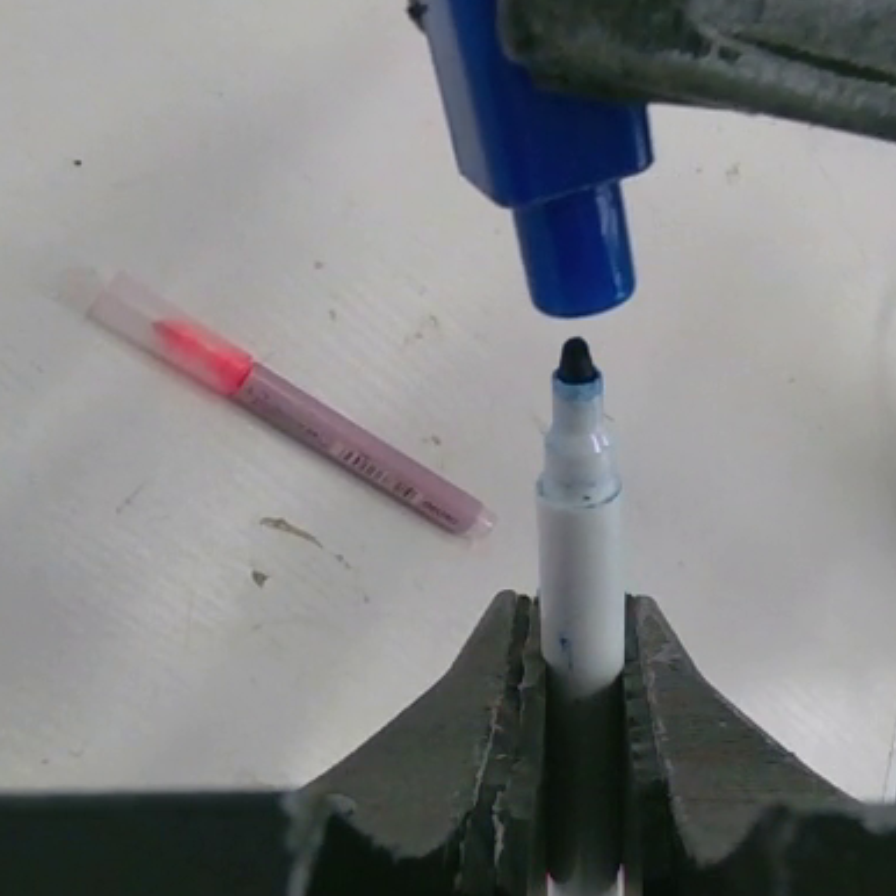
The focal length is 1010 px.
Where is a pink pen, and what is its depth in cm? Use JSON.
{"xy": [126, 307], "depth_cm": 25.7}
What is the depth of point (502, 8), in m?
0.066
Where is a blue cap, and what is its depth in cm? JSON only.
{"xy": [576, 256], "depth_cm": 8.4}
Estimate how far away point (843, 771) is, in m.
0.370
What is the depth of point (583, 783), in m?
0.111
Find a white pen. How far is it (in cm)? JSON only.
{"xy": [583, 593], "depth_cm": 10.4}
